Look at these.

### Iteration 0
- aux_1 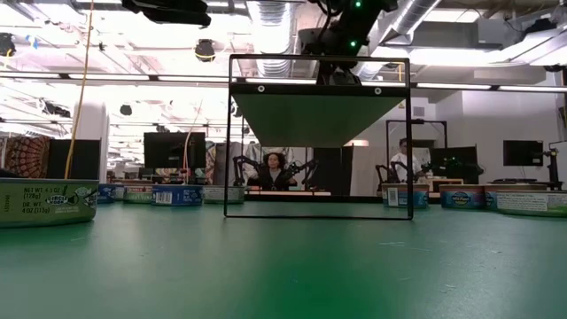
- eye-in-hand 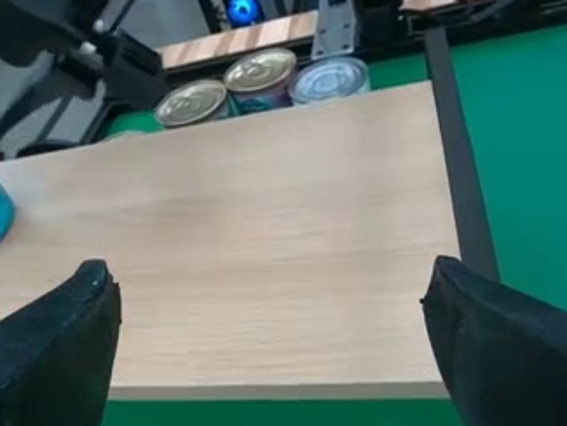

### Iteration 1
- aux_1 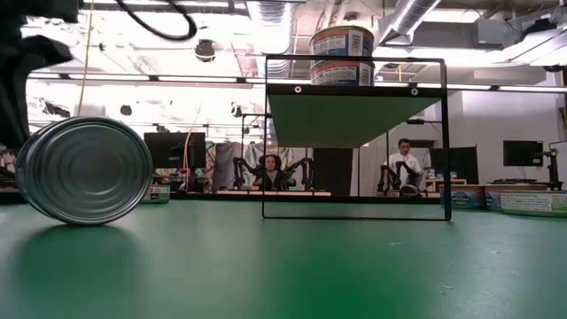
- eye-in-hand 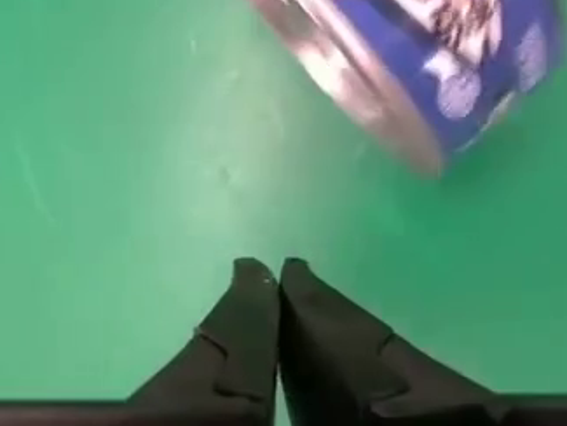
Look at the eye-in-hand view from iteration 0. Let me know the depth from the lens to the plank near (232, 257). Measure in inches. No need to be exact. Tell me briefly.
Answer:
Depth: 11 in.
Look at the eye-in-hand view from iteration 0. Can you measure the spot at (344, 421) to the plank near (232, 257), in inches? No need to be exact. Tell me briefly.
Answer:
~6 in
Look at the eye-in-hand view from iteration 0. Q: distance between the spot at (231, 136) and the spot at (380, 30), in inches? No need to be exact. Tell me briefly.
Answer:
roughly 15 in
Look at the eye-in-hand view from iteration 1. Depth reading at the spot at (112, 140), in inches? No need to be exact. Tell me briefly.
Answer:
Approximately 7 in.
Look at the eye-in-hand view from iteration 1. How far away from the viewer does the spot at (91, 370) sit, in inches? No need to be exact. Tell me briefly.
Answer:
Approximately 7 in.
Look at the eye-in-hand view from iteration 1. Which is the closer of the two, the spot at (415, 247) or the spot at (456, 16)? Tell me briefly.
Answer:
Closer: the spot at (456, 16)
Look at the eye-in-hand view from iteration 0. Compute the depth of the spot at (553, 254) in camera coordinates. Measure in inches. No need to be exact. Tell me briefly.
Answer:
16 in or so.
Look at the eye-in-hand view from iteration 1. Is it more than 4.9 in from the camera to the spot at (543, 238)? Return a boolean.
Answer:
True
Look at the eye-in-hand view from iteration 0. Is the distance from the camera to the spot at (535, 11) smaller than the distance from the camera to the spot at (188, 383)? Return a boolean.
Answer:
False
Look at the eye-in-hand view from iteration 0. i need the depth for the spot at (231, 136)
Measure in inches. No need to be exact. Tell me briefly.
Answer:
Estimated at 14 in.
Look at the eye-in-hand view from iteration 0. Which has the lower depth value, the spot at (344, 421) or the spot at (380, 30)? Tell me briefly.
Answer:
The spot at (344, 421) is closer to the camera.
